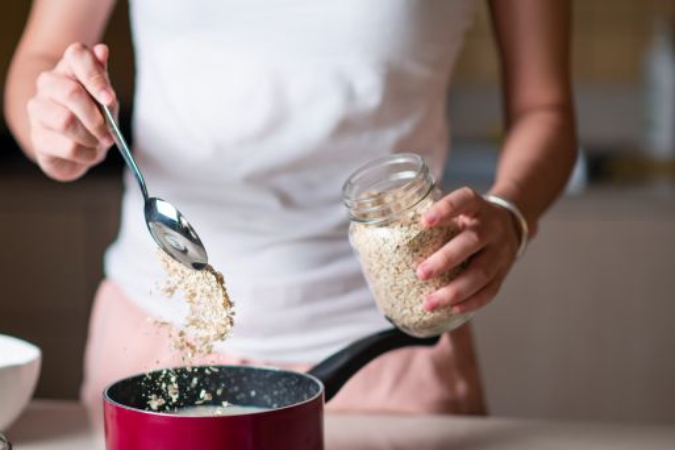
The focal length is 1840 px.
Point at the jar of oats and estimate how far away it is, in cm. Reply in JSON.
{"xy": [399, 240], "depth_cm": 139.8}
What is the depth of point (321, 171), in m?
1.68
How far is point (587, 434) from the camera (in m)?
1.55
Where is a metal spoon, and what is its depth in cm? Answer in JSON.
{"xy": [162, 213], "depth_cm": 143.7}
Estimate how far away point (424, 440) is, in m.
1.53
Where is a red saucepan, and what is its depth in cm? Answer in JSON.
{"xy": [225, 441], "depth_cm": 130.9}
